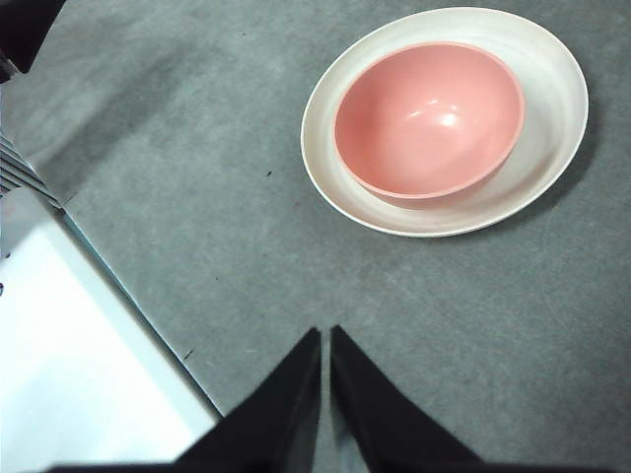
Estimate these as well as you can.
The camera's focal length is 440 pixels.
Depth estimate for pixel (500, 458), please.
9.7 in.

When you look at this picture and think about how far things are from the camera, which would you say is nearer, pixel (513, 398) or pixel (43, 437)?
Pixel (513, 398).

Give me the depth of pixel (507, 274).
11.2 in.

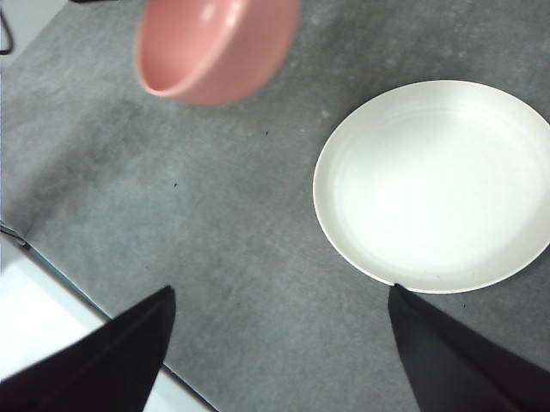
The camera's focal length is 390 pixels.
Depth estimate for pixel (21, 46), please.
27.3 in.

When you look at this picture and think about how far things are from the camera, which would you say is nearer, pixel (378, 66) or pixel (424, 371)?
Pixel (424, 371).

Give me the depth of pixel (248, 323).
13.7 in.

